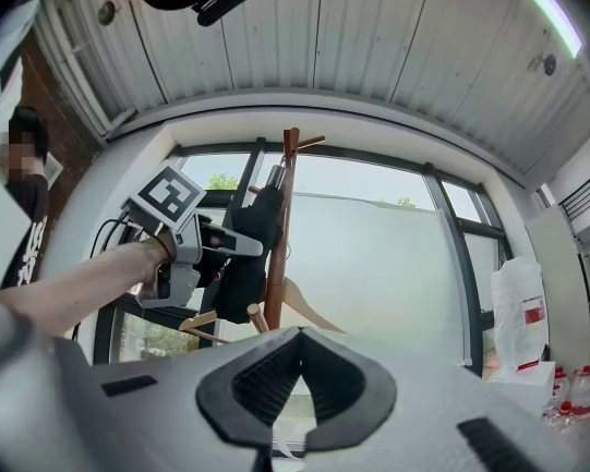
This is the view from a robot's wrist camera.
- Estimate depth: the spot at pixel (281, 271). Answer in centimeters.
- ~30.2 cm
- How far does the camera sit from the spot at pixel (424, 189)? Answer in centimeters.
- ~135.7 cm
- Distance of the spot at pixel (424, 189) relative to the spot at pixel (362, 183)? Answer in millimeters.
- ~703 mm
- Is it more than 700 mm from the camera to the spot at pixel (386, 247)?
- yes
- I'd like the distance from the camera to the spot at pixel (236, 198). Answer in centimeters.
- ~108.1 cm
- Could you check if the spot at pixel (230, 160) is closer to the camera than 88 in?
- yes
